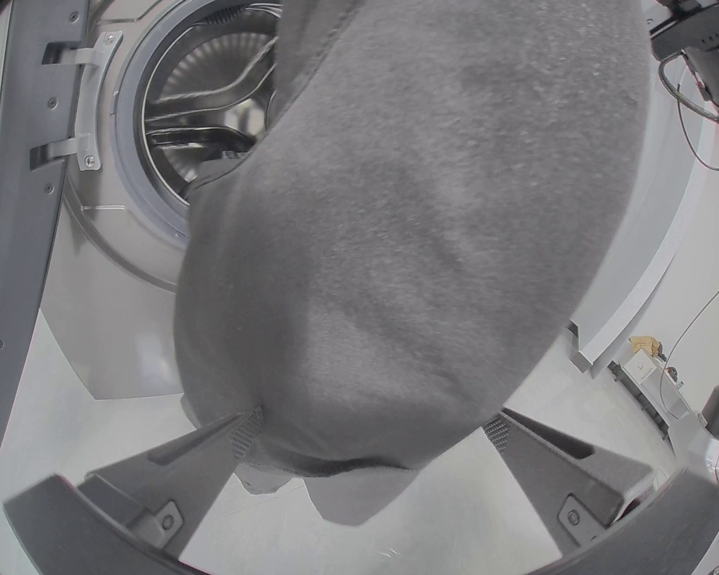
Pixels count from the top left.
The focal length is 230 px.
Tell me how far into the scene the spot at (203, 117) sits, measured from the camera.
In this image, the depth of the spot at (203, 117) is roughly 33.3cm.
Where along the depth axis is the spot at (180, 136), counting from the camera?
The distance between the lens and the spot at (180, 136) is 33.4cm.
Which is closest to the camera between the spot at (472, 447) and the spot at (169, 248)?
Comparing how far the spot at (472, 447) and the spot at (169, 248) are from the camera, the nearer is the spot at (169, 248).
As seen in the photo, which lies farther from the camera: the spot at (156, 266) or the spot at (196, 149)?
Seen from the camera, of the spot at (156, 266) and the spot at (196, 149) the further one is the spot at (196, 149).
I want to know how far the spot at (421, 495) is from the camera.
The spot at (421, 495) is at a depth of 35.0cm.
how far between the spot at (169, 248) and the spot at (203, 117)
distance from the spot at (169, 248) to the spot at (203, 117) is roughly 32.5cm
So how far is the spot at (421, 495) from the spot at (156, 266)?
The straight-line distance between the spot at (421, 495) and the spot at (156, 266) is 59.3cm.
